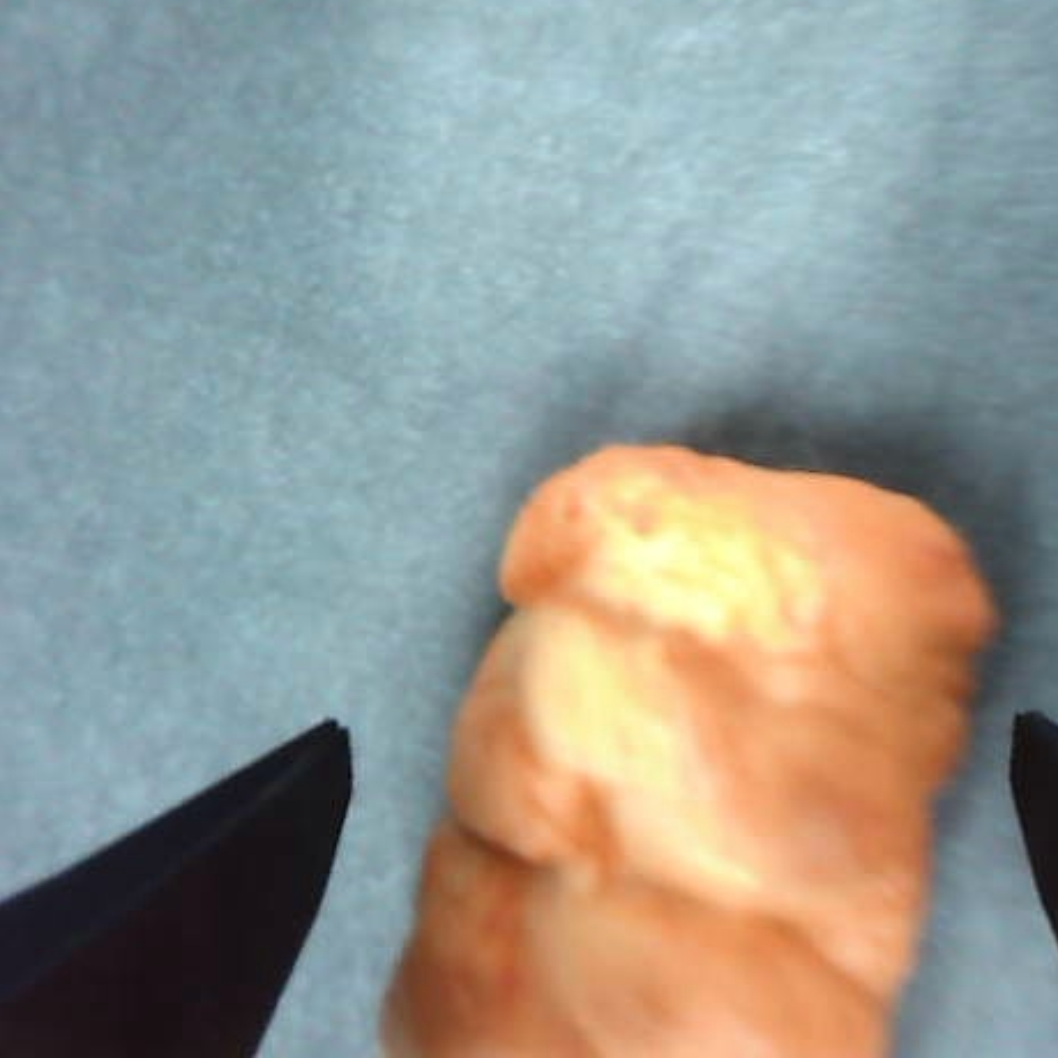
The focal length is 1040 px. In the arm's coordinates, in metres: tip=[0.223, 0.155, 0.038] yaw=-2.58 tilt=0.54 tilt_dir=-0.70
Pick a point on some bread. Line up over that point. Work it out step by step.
Bread: pixel (708, 759)
Where the gripper would land: (688, 751)
Offset right in the picture ≈ 0.006 m
Offset up in the picture ≈ 0.001 m
Picture right, in the arm's axes = (cos(yaw), sin(yaw)) = (cos(-2.58), sin(-2.58)) = (-0.846, -0.533)
Picture up, in the arm's axes = (-sin(yaw), cos(yaw)) = (0.533, -0.846)
Move = offset right · picture right + offset up · picture up = 0.006 · (-0.846, -0.533) + 0.001 · (0.533, -0.846) = (-0.005, -0.004) m
Target = tip + move = (0.223, 0.155) + (-0.005, -0.004) = (0.218, 0.151) m
Distance to move = √((-0.005)² + (-0.004)²) = 0.006 m
Lined up to begin with (within 0.02 m)? 0.006 < 0.02, so yes
